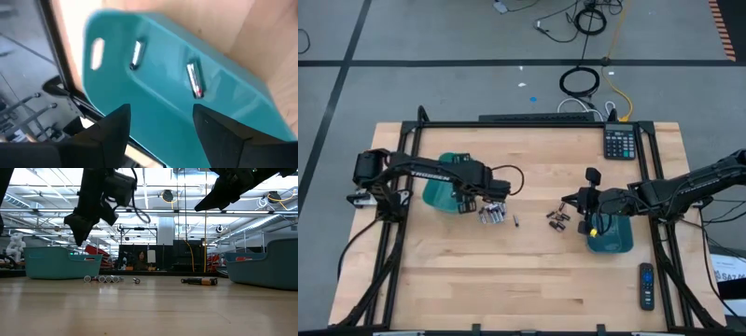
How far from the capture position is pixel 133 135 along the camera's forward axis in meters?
0.217

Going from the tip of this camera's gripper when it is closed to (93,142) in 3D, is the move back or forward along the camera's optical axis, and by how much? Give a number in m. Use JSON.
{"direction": "back", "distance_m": 0.054}

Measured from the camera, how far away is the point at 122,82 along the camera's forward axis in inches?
9.63

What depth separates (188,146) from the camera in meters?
0.228

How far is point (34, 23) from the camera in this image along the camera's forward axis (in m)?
1.969

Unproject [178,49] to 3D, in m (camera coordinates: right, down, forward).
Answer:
(0.035, -0.045, 0.189)

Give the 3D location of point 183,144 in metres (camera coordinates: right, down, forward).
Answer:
(0.051, 0.089, 0.231)

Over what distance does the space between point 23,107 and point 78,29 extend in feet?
14.667

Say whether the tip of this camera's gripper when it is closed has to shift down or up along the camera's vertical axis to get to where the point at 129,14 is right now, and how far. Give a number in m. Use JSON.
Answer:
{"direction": "up", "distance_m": 0.083}

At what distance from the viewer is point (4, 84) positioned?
168.10 inches

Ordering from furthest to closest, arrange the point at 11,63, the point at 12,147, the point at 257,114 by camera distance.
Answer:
the point at 11,63 → the point at 257,114 → the point at 12,147

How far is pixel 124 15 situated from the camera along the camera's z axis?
0.136m

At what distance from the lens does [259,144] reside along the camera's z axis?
5.5cm

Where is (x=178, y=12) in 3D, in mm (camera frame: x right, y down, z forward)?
(31, -81, 168)

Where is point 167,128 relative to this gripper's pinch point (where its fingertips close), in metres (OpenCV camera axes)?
(0.016, 0.048, 0.131)

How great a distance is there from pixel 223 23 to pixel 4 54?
4.436m

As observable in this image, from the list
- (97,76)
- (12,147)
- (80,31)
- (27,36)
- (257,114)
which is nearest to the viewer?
(12,147)

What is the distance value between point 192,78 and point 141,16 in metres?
0.098

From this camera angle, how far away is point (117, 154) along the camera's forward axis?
0.255 ft

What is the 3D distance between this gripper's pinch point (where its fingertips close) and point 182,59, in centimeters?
10.3

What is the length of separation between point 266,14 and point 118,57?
6.83 inches

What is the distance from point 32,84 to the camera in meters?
3.285

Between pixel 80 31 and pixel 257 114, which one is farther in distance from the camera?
pixel 80 31

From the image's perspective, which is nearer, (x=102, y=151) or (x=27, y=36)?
(x=102, y=151)

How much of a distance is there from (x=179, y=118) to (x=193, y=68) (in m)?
0.100

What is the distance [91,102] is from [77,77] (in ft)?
0.594

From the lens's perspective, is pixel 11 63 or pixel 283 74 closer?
pixel 283 74
